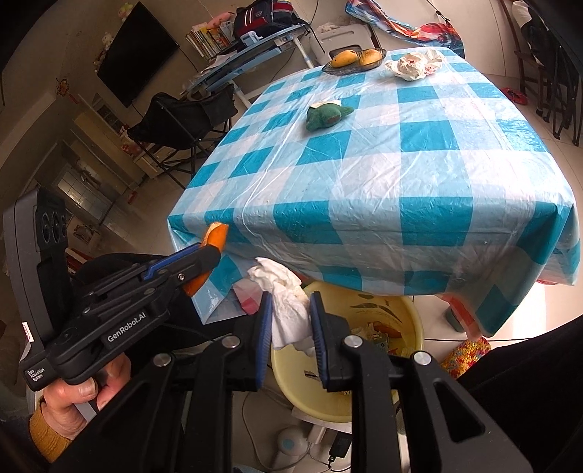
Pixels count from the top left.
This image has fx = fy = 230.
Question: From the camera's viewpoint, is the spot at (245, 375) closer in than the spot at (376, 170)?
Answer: Yes

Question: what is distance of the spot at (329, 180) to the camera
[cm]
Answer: 19.0

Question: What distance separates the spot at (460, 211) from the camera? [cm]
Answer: 12.1

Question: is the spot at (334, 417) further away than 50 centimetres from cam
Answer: No

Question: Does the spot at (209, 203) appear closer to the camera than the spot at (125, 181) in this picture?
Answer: Yes

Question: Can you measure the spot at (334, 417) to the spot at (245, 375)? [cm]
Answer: 24.3

